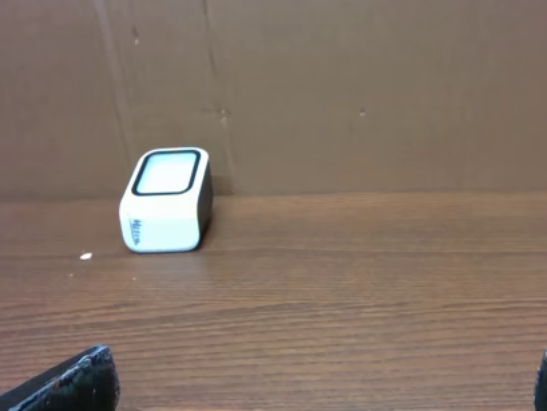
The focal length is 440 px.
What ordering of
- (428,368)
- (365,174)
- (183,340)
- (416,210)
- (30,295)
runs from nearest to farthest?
1. (428,368)
2. (183,340)
3. (30,295)
4. (416,210)
5. (365,174)

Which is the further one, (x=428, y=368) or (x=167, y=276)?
(x=167, y=276)

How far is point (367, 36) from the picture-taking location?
0.539 meters

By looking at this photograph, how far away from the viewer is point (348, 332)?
36.6 centimetres

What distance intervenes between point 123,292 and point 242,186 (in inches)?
9.95

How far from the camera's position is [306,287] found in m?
0.433

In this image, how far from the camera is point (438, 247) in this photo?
47.2 cm

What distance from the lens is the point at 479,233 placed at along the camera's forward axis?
490 mm

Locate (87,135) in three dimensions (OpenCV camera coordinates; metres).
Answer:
(-0.267, -0.101, 0.666)

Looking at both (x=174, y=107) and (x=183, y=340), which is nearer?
(x=183, y=340)

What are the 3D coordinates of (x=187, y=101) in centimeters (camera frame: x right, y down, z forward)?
(-11.5, -14.4, 61.7)

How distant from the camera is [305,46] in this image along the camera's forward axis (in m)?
0.558

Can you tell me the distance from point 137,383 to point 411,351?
0.708ft

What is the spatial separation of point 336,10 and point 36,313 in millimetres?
470

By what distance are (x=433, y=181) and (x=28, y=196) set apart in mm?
626

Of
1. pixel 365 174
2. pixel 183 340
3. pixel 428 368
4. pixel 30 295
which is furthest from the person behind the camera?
pixel 365 174

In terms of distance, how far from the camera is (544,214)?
51.4cm

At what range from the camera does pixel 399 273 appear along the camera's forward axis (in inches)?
17.12

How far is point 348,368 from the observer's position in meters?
0.330

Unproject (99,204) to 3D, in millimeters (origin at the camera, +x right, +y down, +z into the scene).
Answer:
(-256, -2, 680)

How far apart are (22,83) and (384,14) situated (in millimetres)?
506

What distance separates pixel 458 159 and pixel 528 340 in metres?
0.311

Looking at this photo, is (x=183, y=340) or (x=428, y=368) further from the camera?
(x=183, y=340)
